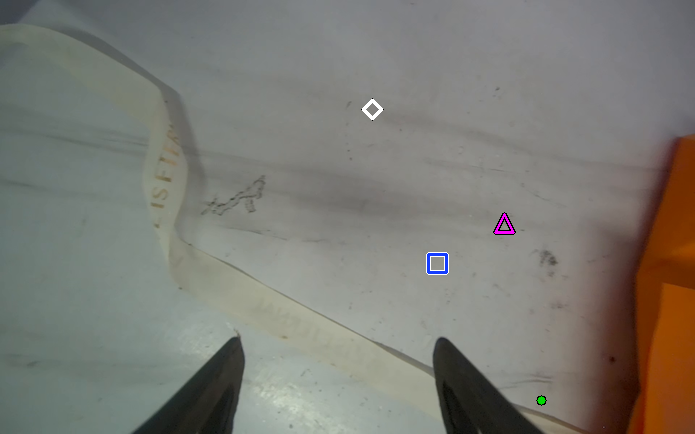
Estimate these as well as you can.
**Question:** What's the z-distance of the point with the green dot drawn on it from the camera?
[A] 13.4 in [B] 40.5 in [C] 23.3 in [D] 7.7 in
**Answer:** [D] 7.7 in

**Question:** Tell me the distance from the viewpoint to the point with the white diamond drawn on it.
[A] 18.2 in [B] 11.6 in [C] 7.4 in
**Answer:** [C] 7.4 in

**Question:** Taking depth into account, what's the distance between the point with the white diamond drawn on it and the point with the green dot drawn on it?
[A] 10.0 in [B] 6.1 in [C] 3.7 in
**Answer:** [A] 10.0 in

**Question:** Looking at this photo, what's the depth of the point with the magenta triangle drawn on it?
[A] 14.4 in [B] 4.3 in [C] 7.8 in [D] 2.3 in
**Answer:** [C] 7.8 in

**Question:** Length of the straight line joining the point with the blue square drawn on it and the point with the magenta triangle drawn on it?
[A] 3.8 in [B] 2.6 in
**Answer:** [B] 2.6 in

